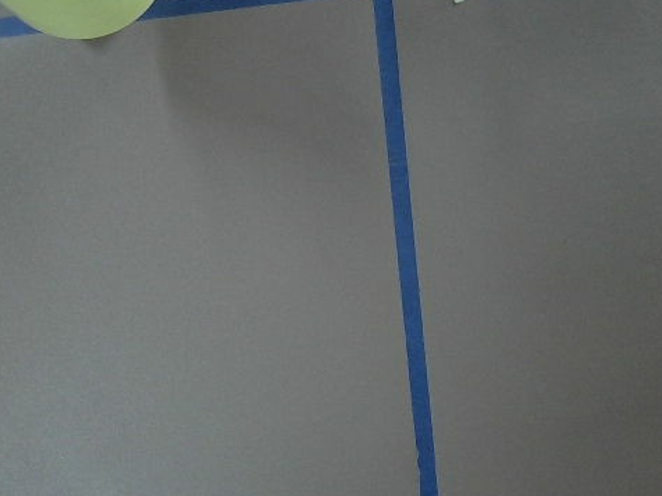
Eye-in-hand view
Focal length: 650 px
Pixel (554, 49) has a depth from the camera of 13.2 in.
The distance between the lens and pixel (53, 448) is 14.0 in.
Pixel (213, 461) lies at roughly 14.1 in from the camera.
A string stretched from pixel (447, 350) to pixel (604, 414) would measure 3.7 in.
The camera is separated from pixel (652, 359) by 14.1 in.
